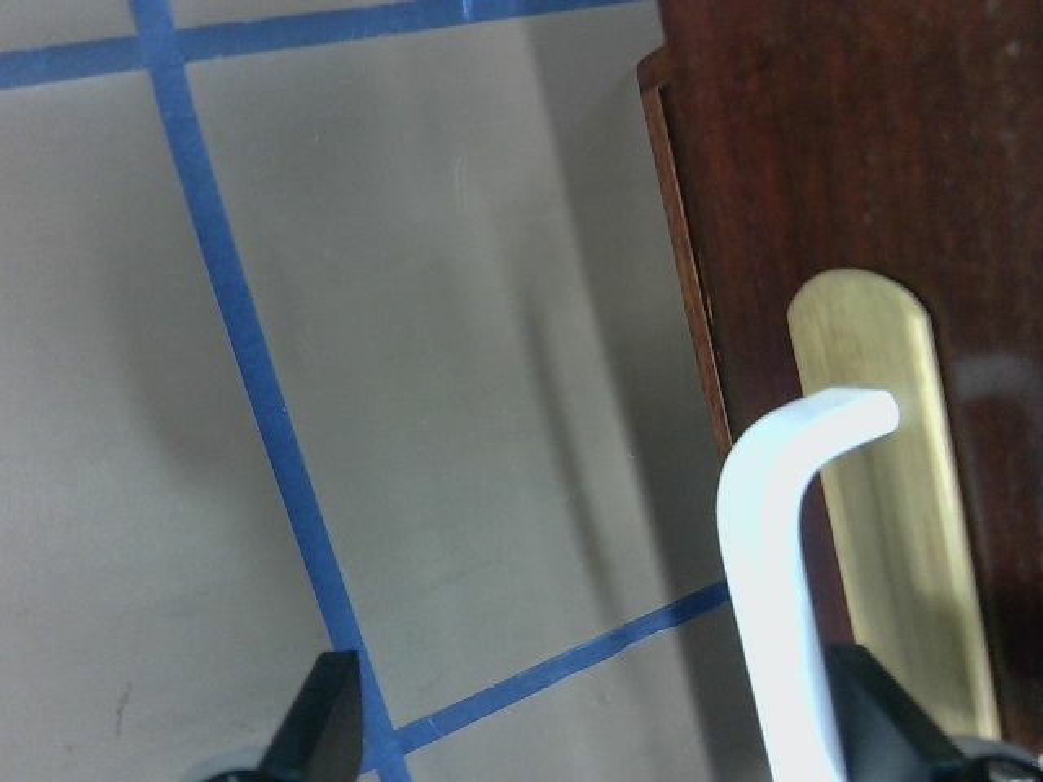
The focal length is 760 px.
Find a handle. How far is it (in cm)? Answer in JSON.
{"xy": [773, 463], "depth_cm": 13.5}
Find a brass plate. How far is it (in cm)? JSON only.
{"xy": [859, 329], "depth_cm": 14.7}
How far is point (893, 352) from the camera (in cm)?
14.1
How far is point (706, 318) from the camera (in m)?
0.292
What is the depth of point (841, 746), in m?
0.136
